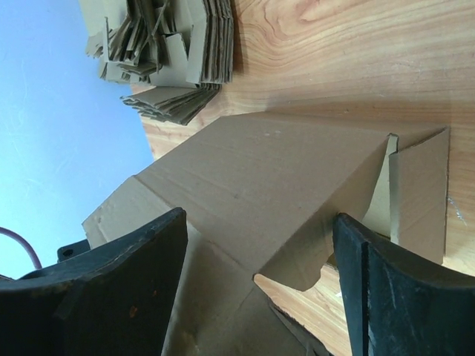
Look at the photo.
tool tip to the box seen at (272, 170): 2.9 centimeters
